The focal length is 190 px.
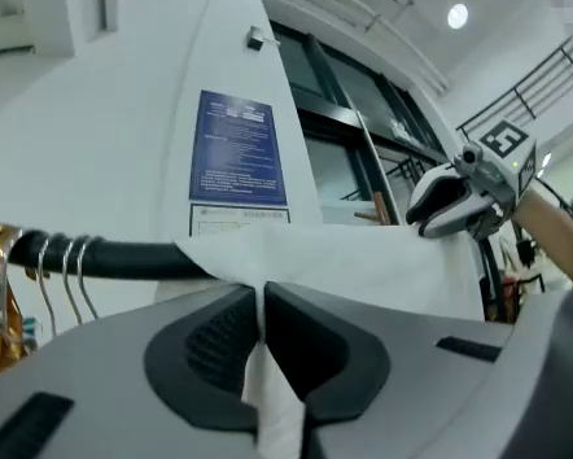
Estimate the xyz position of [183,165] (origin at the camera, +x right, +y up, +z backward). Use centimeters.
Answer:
(-29.3, 17.6, -48.9)

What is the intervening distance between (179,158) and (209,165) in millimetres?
91

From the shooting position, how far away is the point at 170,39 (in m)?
0.56

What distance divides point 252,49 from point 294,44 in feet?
6.56

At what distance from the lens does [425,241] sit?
208mm

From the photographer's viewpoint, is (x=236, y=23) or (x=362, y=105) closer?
(x=236, y=23)

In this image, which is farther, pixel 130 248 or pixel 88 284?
pixel 88 284

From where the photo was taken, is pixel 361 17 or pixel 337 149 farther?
pixel 361 17

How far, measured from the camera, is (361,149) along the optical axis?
1.61 meters

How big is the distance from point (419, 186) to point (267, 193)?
0.43 m

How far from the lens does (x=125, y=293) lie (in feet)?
1.19

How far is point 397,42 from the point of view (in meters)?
2.42

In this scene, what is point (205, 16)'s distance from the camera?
719mm

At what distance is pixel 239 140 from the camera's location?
0.59 metres

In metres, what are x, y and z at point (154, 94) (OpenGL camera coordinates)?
(-0.457, 0.461, -0.484)

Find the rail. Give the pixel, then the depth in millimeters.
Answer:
(125, 257), 95 millimeters

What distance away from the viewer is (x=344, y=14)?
1.92 metres

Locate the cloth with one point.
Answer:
(363, 259)

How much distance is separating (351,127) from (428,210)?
1.55 meters
